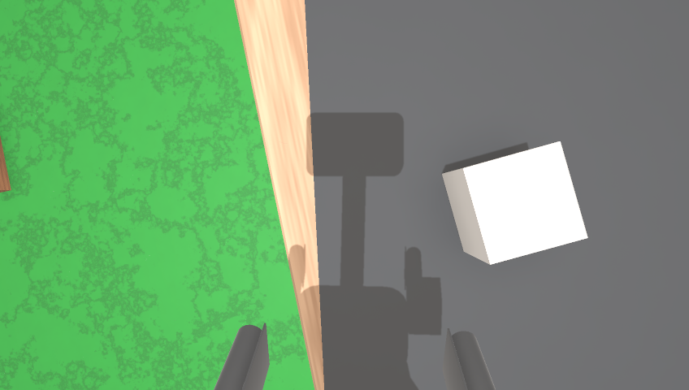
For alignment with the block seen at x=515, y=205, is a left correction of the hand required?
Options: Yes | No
No
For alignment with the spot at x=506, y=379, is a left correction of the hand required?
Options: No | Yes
No
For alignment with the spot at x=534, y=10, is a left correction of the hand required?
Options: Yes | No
No
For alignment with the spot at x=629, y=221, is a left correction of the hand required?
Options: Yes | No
No
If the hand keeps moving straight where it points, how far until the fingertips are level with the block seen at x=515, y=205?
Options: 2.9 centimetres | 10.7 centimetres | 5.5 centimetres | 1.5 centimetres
10.7 centimetres
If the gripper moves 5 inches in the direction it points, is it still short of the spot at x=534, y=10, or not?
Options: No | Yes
Yes
